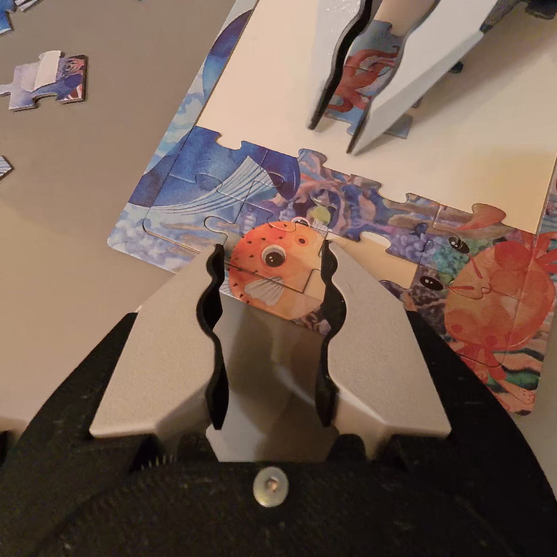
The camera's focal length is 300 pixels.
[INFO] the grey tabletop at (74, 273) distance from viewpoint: 16 cm
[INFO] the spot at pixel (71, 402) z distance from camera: 7 cm
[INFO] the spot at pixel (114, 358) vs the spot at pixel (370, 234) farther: the spot at pixel (370, 234)
